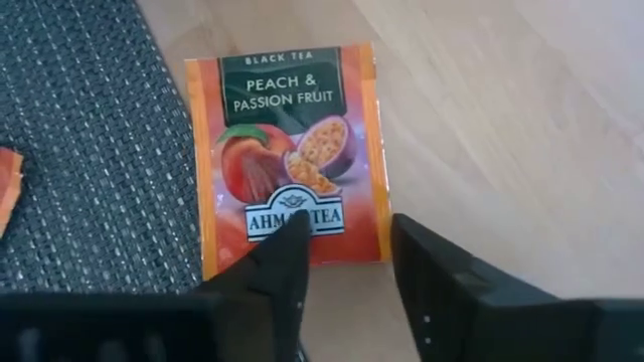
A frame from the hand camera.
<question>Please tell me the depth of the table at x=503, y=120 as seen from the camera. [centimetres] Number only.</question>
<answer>10.4</answer>
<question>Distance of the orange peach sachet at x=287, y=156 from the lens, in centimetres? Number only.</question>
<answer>10.6</answer>
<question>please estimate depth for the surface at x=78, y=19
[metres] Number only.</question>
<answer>0.116</answer>
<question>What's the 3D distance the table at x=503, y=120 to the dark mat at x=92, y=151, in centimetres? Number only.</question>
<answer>13.9</answer>
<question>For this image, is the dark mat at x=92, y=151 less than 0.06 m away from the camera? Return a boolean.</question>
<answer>False</answer>
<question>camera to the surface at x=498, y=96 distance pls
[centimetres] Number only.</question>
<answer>10.5</answer>
